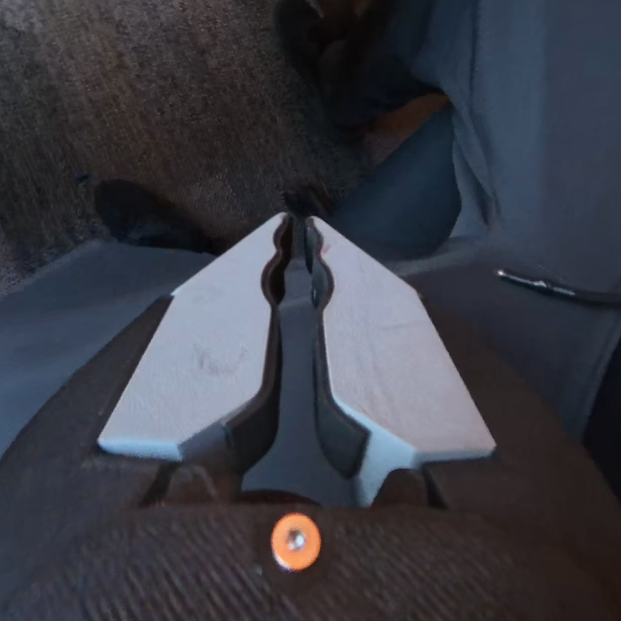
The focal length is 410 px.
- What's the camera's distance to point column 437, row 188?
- Maybe 31.0 centimetres.
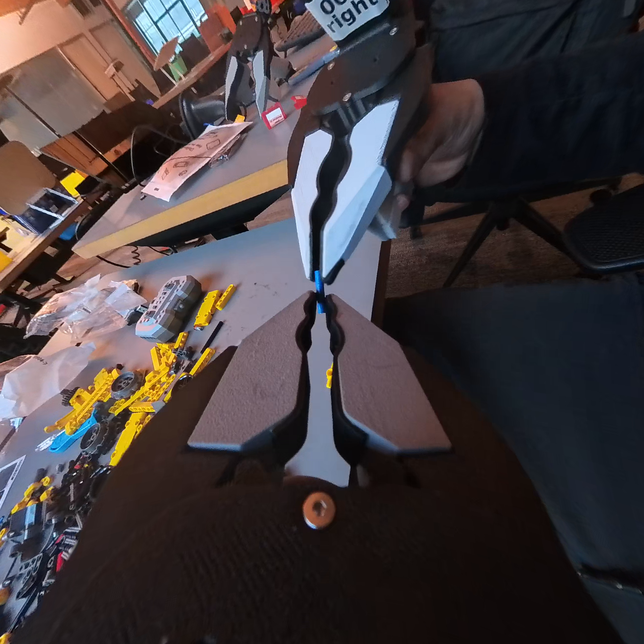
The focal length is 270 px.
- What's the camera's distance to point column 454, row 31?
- Maybe 52.9 centimetres.
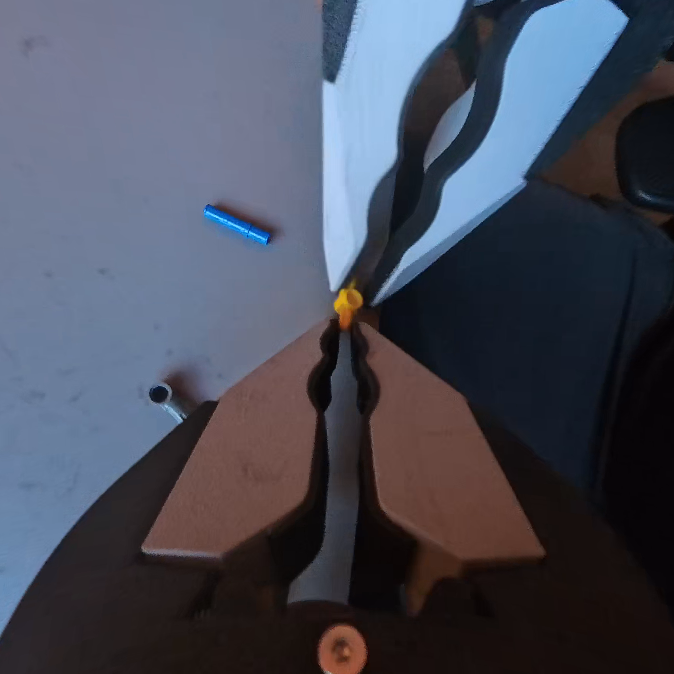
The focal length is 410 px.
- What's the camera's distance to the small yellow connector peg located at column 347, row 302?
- Maybe 14.5 centimetres.
